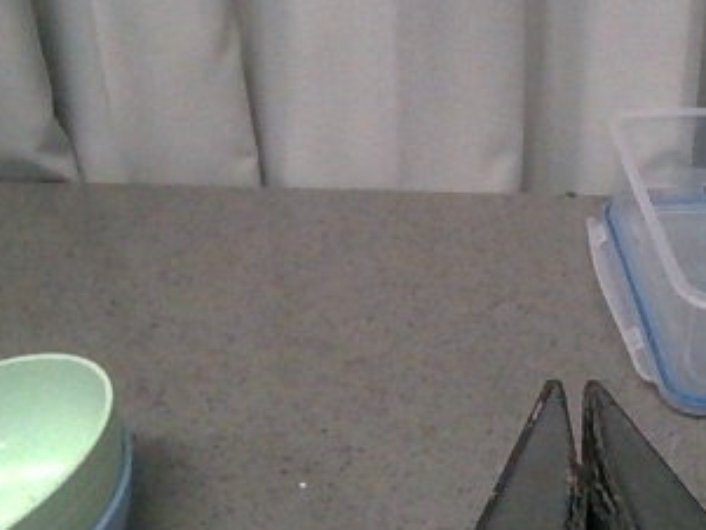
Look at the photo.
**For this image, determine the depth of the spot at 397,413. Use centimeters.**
50.2 cm.

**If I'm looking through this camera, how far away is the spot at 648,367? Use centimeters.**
50.4 cm.

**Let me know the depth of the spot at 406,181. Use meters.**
0.692 m.

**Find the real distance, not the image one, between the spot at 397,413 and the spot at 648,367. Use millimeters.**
140 mm.

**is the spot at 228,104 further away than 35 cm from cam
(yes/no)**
Yes.

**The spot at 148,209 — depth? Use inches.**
28.1 in.

